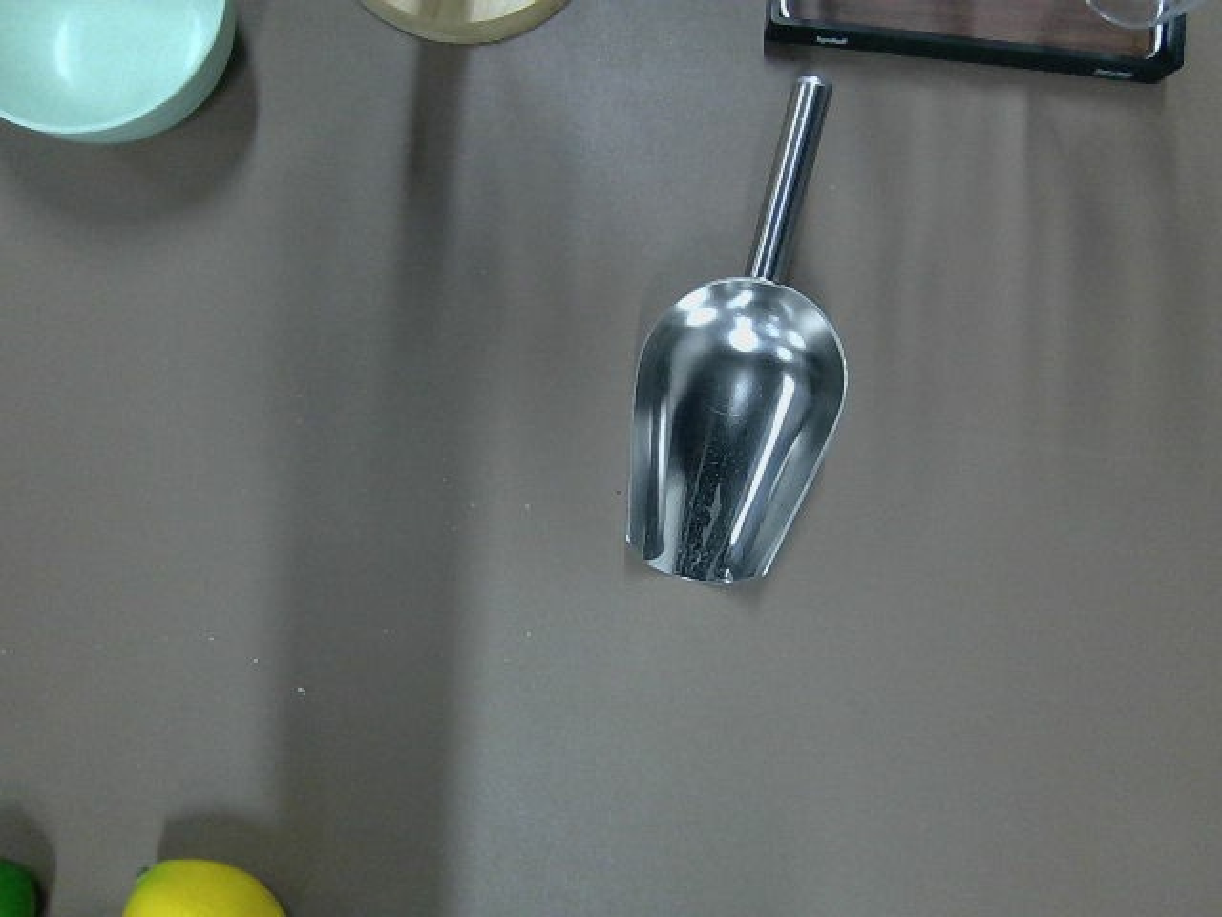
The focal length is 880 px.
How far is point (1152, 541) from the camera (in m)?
0.454
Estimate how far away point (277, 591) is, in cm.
43.8
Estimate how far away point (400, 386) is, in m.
0.445
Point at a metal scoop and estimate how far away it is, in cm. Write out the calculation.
Location: (739, 373)
Edges: (660, 320), (837, 335)
Span in the image = √((837 - 660)² + (335 - 320)²) = 178 px
Physical span ≈ 8.2 cm
Distance = focal length × physical span / span in the image = 880 × 8.2 / 178 = 40.5 cm
